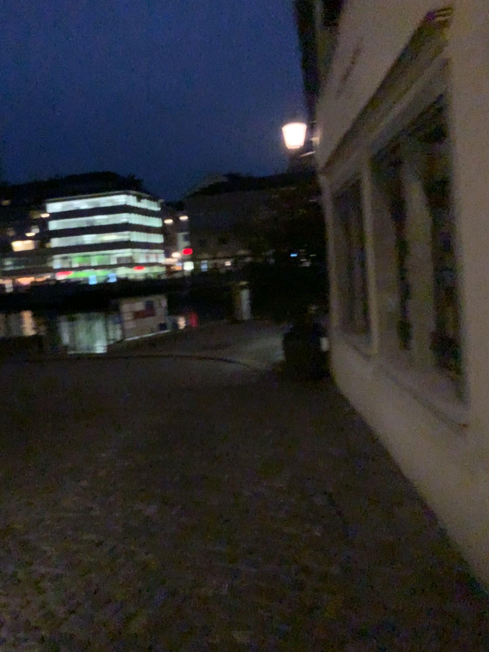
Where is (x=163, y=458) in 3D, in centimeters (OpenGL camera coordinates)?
(-62, -108, -423)

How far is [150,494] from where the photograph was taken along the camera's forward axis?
352cm

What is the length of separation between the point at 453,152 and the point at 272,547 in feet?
6.74

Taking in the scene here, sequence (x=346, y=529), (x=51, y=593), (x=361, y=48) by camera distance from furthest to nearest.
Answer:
1. (x=361, y=48)
2. (x=346, y=529)
3. (x=51, y=593)

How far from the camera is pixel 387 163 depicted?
3.87 metres

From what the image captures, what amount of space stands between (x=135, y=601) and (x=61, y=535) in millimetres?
867

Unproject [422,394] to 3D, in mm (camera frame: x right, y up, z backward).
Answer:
(1014, -429, -3080)

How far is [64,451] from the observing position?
4.58m

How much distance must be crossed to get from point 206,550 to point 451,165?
7.59 ft

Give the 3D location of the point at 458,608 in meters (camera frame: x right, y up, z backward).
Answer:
(0.85, -1.14, -2.15)

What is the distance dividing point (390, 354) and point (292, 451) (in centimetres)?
113

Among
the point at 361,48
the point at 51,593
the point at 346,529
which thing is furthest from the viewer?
the point at 361,48

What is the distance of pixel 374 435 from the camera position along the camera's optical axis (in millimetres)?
4543

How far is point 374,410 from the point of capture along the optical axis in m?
4.76

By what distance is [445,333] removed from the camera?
313 cm

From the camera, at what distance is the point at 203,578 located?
2488 millimetres

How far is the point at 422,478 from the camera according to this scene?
10.7ft

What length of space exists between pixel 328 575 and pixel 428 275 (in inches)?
76.3

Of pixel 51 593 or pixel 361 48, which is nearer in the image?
pixel 51 593

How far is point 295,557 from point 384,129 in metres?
2.62

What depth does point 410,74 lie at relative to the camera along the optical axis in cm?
288
